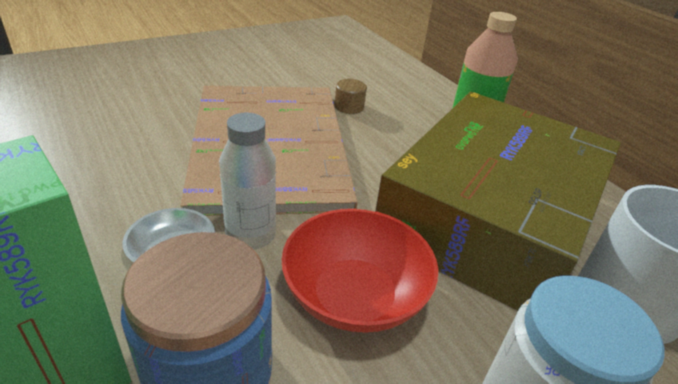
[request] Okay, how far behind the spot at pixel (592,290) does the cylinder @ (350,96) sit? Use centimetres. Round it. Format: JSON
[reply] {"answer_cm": 37}
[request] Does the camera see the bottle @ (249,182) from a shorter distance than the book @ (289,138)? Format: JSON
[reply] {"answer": true}
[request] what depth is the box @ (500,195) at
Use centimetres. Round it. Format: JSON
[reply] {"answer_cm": 41}
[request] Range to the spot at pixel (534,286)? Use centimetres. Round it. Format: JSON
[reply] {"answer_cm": 39}
